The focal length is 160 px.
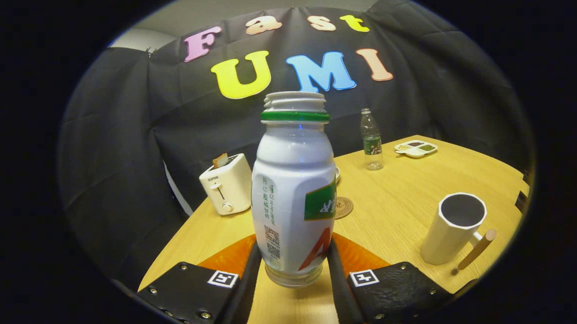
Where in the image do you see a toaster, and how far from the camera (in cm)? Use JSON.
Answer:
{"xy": [227, 183], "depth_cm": 42.4}

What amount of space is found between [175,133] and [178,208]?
0.460 m

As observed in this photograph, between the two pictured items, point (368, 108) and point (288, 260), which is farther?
point (368, 108)

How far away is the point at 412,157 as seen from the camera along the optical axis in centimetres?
47.0

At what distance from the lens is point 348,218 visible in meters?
0.308

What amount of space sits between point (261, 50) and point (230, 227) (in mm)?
910

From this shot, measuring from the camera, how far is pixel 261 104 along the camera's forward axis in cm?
72.6

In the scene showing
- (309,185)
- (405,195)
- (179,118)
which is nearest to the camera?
(309,185)

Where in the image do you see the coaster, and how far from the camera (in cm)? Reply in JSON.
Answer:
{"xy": [343, 208], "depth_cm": 34.3}

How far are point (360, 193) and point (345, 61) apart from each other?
0.807m

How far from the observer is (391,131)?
0.816 metres

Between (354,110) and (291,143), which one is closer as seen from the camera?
(291,143)

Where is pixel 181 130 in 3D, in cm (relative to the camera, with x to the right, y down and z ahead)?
(-54.9, -19.1, 69.1)

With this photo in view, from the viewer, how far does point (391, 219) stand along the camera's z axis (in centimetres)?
26.0

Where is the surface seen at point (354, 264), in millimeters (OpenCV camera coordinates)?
(41, 74, 78)

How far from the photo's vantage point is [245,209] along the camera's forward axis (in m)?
0.460

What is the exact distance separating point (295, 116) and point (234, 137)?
2.371 ft

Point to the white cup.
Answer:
(455, 229)

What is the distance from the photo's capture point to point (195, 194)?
0.798 metres

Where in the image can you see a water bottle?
(371, 139)

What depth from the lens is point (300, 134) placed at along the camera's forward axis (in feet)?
0.274
